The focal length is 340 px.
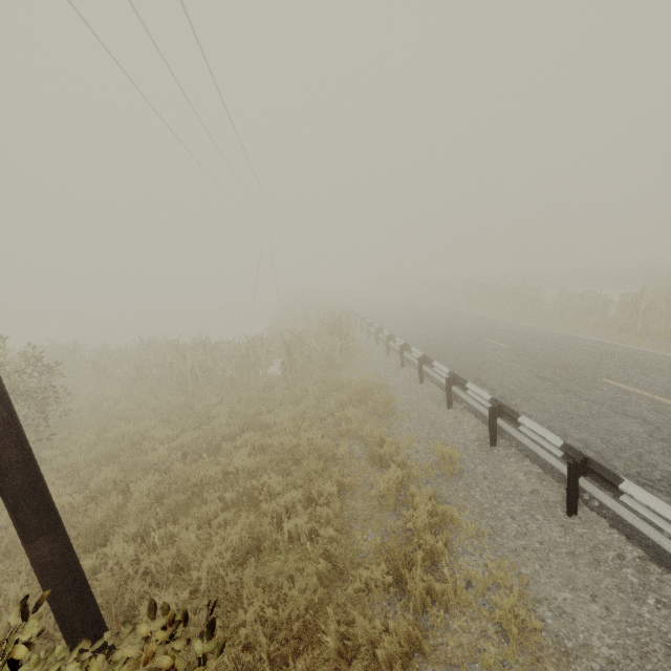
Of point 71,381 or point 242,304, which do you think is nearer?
point 71,381

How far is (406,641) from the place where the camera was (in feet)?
11.2

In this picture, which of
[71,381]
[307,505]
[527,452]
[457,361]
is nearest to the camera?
[307,505]

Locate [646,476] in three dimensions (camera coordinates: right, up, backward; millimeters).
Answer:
(4875, -2212, -5262)

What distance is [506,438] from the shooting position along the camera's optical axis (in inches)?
276

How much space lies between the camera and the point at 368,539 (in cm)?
496

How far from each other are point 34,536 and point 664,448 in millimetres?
8767

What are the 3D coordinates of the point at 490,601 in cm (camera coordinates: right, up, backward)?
(177, -304, -384)

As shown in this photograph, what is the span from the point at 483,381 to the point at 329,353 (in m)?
6.14

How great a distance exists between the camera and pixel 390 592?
13.5 feet

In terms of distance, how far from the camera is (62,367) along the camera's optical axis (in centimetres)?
1605

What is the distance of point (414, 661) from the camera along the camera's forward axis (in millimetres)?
3375

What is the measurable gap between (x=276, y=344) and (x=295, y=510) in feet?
38.8

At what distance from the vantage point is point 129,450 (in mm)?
8047

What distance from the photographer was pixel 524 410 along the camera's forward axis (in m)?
7.88

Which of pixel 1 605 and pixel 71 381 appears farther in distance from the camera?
pixel 71 381

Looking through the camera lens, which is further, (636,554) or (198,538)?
(198,538)

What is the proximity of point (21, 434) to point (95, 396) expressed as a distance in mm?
10568

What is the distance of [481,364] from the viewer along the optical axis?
11.4 m

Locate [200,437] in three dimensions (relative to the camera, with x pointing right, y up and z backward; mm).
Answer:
(-3310, -2511, -8242)

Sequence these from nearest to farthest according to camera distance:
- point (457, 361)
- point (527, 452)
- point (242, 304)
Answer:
1. point (527, 452)
2. point (457, 361)
3. point (242, 304)
